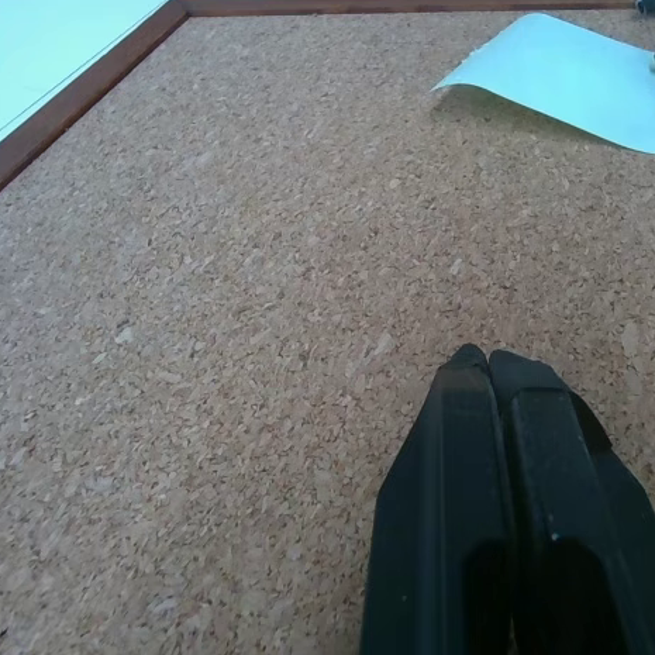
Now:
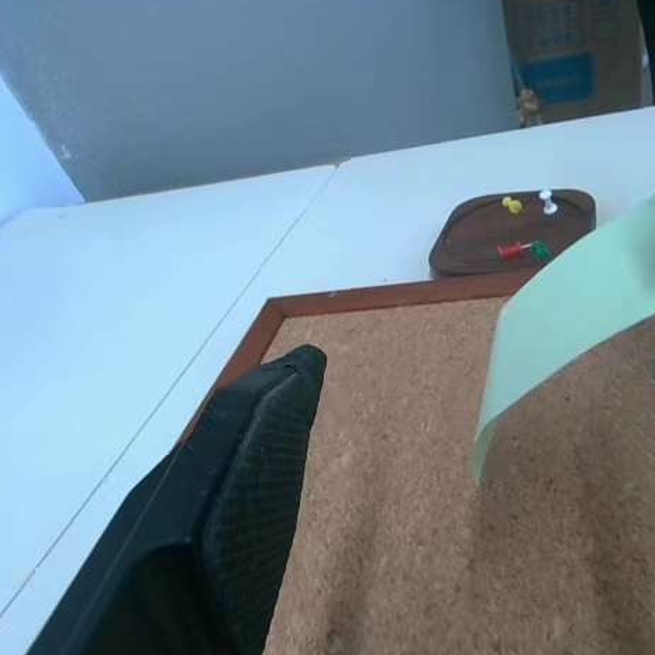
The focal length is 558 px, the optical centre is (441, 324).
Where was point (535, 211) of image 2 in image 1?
out of view
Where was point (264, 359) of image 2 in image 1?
[147, 59]
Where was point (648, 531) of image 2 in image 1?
[532, 261]
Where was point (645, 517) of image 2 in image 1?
[534, 246]
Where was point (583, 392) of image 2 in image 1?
[510, 114]
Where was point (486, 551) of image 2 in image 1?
[329, 261]
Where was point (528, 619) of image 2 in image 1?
[352, 333]
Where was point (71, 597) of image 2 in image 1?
on the gripper
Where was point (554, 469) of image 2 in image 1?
[442, 188]
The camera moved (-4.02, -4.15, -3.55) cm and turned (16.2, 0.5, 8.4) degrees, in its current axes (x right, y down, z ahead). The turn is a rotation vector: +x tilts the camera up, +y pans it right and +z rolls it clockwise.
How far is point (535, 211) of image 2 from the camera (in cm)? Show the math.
In image 1: out of view, so can't triangulate
Depth ~ 33.4 cm
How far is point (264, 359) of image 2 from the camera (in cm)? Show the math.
In image 1: (147, 59)
Lens distortion: small
Corrected for the turn = (147, 59) rotated by (-16.2, -0.5, -8.4) degrees = (141, 274)
Shift in x = 141 - 264 = -123 px
Pixels from centre = 141 - 441 = -300 px
Depth = (focal length * move right - pixels from centre * move ahead) / shift = (558 * (-4.02) - (-300) * (-3.55)) / (-123) = (-2243.16 - 1065) / (-123) = -3308.16 / (-123) = 26.9 cm
